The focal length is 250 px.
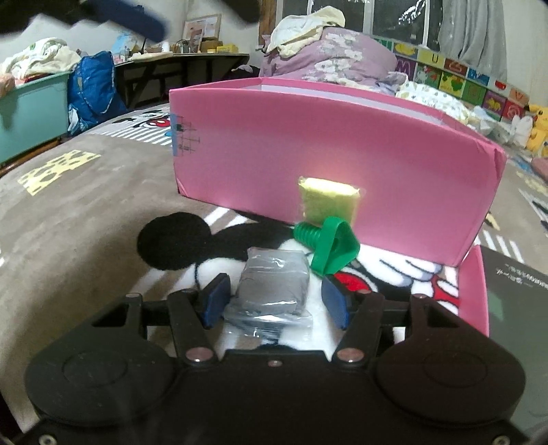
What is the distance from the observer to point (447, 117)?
0.256 m

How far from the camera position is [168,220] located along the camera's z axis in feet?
0.693

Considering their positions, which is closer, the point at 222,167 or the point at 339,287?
the point at 339,287

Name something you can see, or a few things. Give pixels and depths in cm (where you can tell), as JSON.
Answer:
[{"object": "yellow packet", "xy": [327, 202], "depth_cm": 16.4}, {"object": "grey wrapped packet", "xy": [272, 288], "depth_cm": 13.3}, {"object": "teal bin", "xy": [31, 110]}, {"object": "pink box", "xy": [308, 147], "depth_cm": 17.5}, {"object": "green plastic bolt", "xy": [329, 246], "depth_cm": 16.4}]

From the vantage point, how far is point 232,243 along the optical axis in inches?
7.65

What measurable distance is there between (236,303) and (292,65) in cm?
125.2

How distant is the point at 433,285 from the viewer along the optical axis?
16.4cm

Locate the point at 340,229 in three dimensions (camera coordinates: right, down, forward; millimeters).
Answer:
(43, 5, 166)

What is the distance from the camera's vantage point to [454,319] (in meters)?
0.063

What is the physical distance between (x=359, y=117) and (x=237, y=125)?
3.58 inches

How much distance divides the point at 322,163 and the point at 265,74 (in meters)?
1.327

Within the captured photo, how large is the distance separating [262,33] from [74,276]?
199.1 cm

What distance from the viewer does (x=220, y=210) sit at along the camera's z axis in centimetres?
23.1

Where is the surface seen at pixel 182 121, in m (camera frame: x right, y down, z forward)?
(-0.082, -0.087, 0.201)

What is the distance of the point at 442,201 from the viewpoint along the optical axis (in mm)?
156

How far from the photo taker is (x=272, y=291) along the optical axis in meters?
0.131

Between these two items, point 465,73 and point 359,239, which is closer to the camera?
point 359,239

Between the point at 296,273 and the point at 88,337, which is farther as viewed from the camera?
the point at 296,273
